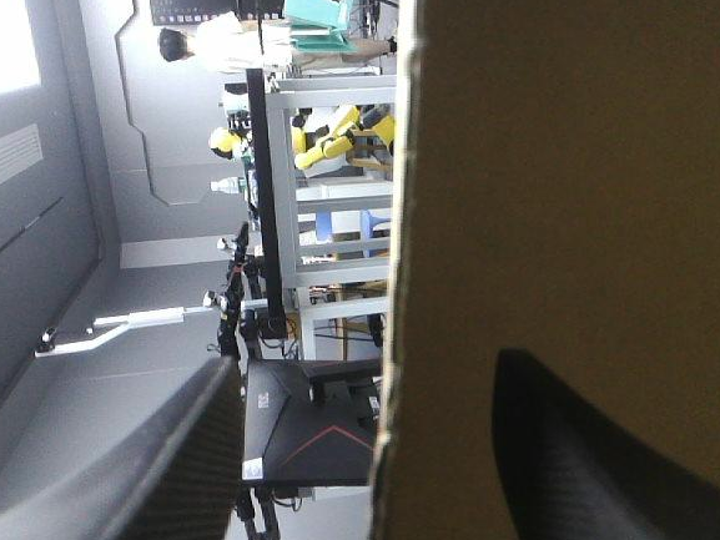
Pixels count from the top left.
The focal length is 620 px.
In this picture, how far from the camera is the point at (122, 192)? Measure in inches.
200 in.
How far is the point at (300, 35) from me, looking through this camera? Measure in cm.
330 cm.
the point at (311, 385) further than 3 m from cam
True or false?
False.
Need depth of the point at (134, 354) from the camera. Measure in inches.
192 in.
